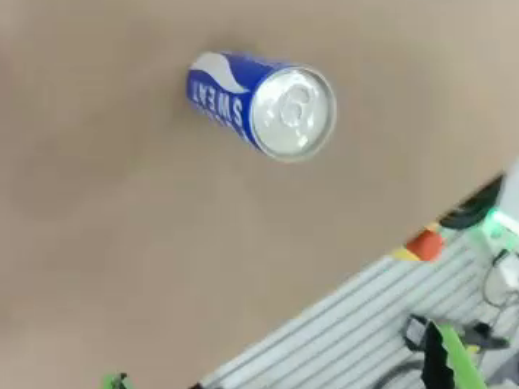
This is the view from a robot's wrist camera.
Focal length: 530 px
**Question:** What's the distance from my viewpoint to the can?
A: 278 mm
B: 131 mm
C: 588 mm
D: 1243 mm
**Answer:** A

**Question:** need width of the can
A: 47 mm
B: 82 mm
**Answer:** A

